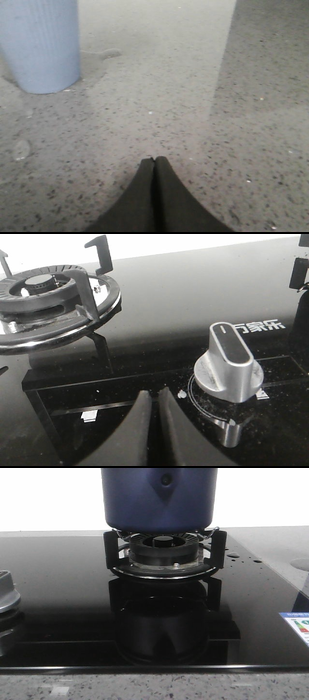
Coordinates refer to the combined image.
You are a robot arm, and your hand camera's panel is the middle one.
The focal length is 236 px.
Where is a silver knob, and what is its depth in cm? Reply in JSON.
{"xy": [229, 365], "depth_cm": 12.6}
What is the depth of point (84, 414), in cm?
15.9
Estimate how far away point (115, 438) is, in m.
0.064
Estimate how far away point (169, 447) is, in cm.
6.6
